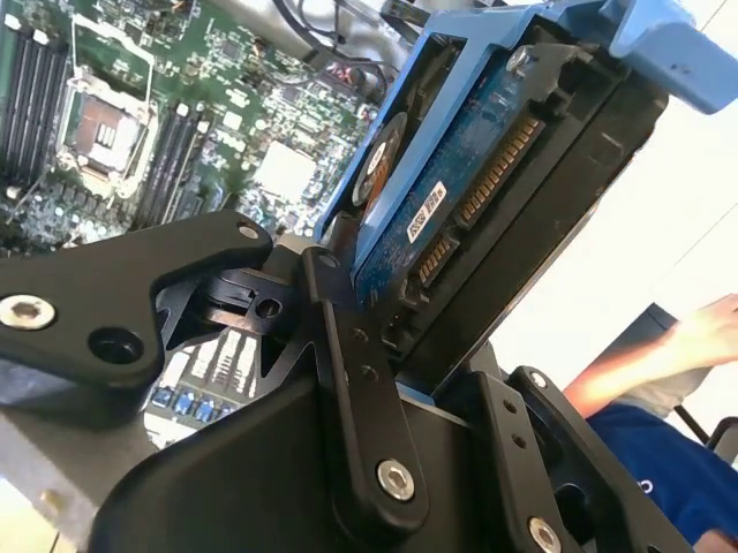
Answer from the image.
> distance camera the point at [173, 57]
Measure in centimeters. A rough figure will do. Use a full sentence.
From the viewpoint of this photo, the point at [173, 57] is 38 cm away.
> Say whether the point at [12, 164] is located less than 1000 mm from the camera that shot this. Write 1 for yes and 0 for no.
1
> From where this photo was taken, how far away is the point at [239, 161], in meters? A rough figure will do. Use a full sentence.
The point at [239, 161] appears at a camera distance of 0.43 m.
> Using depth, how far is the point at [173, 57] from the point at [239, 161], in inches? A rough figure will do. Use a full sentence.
From the point at [173, 57] to the point at [239, 161] it is 4 in.
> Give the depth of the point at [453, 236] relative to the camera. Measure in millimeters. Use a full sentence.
The distance from the camera to the point at [453, 236] is 99 mm.
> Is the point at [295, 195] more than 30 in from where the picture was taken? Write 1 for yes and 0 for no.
0
